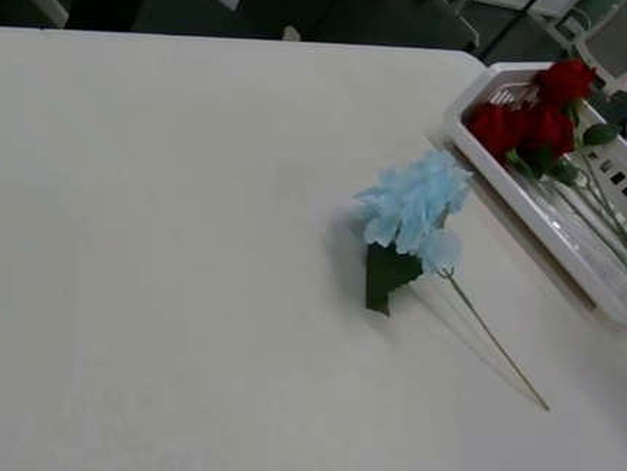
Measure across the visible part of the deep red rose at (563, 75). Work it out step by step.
Actual size ≈ 5.9 cm
Endpoints: (559, 63), (572, 99)
Size in pixels = sqrt((572 - 559)^2 + (99 - 63)^2) = 38 px
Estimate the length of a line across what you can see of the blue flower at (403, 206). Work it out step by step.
Actual size ≈ 8.9 cm
Endpoints: (361, 200), (452, 213)
Size in pixels = sqrt((452 - 361)^2 + (213 - 200)^2) = 92 px
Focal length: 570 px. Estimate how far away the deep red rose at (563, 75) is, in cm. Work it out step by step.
Distance = focal length * actual size / size in pixels = 570 * 5.9 / 38 = 88.5 cm
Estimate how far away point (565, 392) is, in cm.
59.0
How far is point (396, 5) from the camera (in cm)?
338.4
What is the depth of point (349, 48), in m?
0.840
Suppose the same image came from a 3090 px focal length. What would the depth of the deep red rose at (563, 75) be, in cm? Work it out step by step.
Distance = focal length * actual size / size in pixels = 3090 * 5.9 / 38 = 479.8 cm
